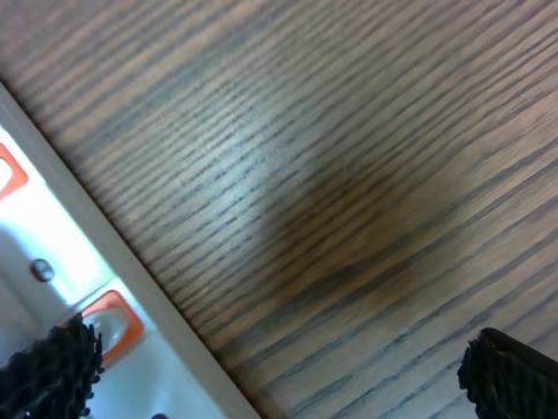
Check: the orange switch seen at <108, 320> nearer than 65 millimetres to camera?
nope
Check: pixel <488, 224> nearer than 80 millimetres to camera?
nope
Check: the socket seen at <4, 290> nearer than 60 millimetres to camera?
nope
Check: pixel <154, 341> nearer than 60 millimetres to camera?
nope
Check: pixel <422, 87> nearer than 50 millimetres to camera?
nope
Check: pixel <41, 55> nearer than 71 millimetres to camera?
nope
